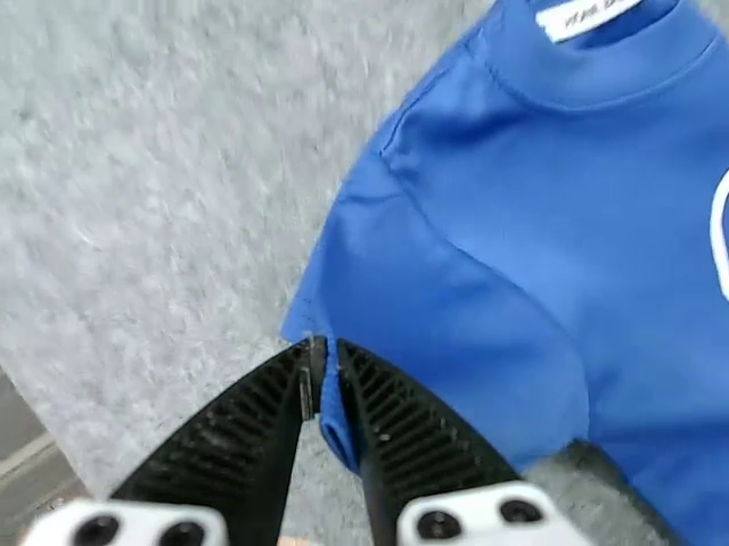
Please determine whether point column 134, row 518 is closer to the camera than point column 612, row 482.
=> yep
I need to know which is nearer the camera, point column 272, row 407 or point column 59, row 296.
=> point column 272, row 407
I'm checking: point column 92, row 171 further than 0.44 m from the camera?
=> nope
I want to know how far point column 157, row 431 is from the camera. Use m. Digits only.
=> 0.241
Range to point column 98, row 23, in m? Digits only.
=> 0.237
